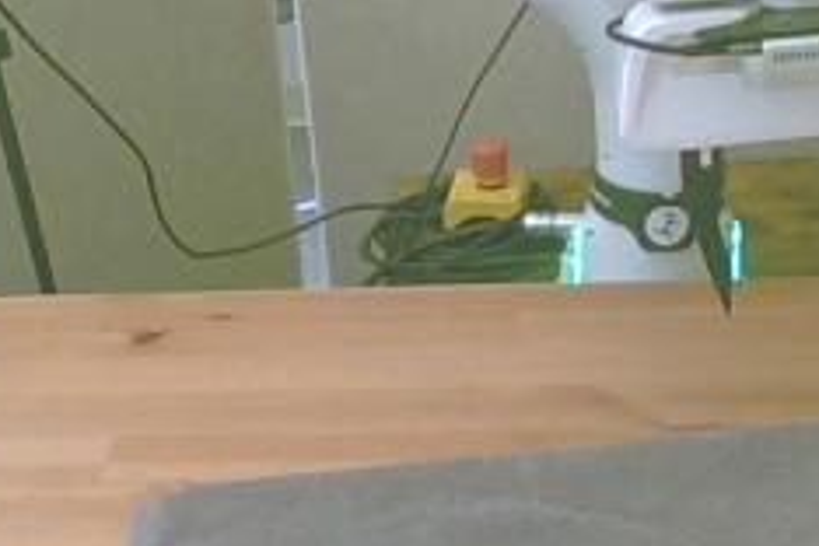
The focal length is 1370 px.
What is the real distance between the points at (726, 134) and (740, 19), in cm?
6.3
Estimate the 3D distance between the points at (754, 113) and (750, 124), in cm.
0.6
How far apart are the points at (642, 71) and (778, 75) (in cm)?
7.1
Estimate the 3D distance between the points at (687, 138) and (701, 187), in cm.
3.2
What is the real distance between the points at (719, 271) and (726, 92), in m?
0.10
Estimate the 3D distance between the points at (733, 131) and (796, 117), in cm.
3.3
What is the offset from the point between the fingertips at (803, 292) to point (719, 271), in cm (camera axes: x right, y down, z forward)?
-5.1, -1.0, -1.8
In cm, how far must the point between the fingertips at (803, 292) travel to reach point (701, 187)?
9.3
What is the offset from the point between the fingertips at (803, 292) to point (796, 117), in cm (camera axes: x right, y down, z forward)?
-2.0, -8.6, -6.4
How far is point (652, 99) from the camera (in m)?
0.70
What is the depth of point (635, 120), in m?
0.71
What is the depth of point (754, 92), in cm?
70.4
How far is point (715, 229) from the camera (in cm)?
74.5
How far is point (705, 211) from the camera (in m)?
0.74
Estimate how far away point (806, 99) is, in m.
0.70
